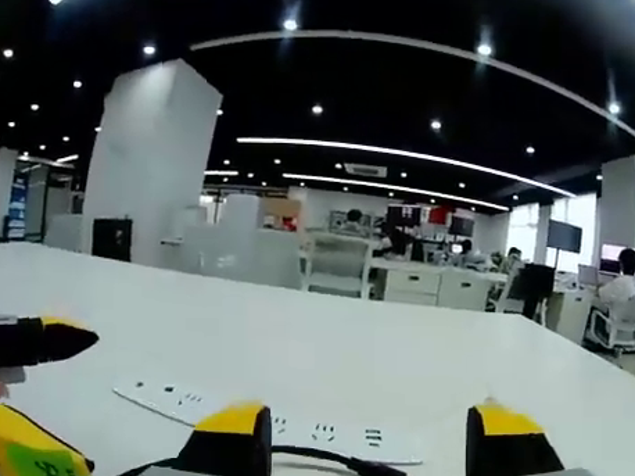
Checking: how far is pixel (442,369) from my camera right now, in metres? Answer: About 0.371 m
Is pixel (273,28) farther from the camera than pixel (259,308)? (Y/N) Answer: Y
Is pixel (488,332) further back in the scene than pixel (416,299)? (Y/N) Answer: N
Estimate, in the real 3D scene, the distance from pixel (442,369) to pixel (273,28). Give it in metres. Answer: About 3.145 m
